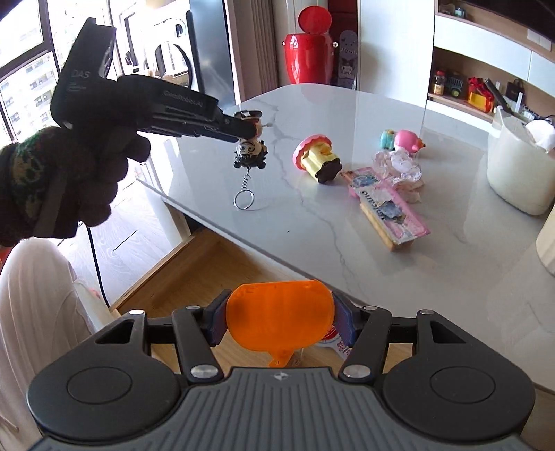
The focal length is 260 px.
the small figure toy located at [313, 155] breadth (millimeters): 57
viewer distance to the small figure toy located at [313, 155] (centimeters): 29.8
